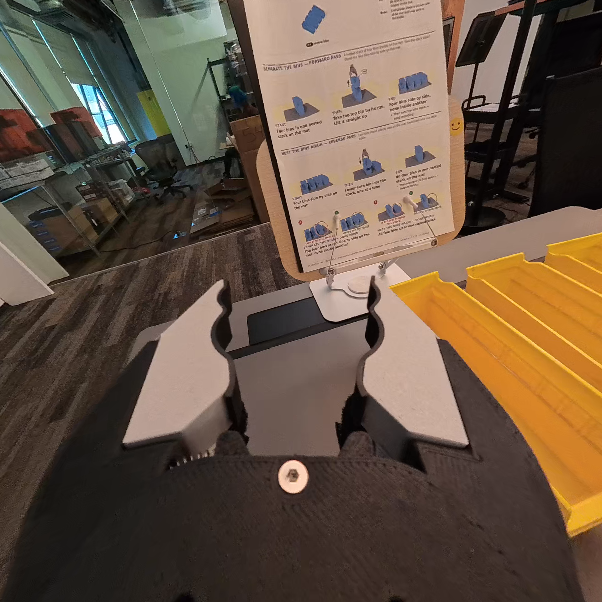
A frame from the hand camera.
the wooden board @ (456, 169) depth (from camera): 429 millimeters
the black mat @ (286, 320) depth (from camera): 562 millimeters
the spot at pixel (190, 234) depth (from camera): 2803 millimeters
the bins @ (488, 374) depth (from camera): 347 millimeters
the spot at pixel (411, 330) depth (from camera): 94 millimeters
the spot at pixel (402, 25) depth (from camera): 356 millimeters
